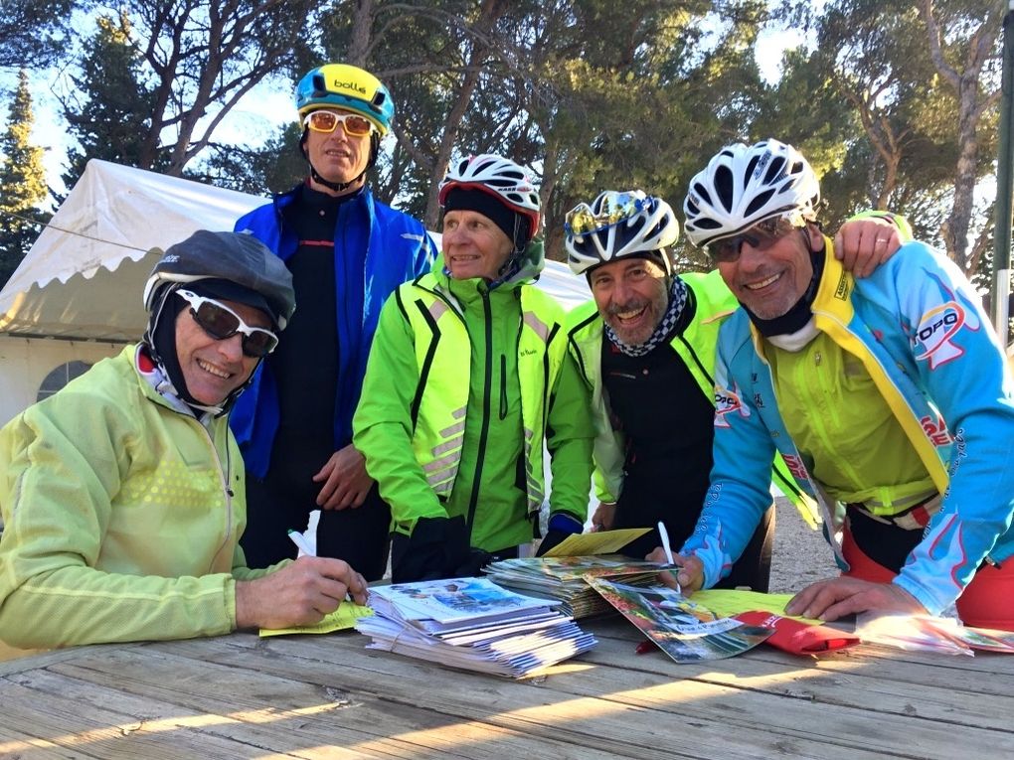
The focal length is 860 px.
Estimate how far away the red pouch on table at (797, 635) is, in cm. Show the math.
Edges: (735, 616), (856, 645)
Physical size ≈ 26.3 cm
Size in pixels = √((856 - 735)² + (645 - 616)²) = 124 px
Depth = focal length · physical size / size in pixels = 860 · 26.3 / 124 = 182.4 cm
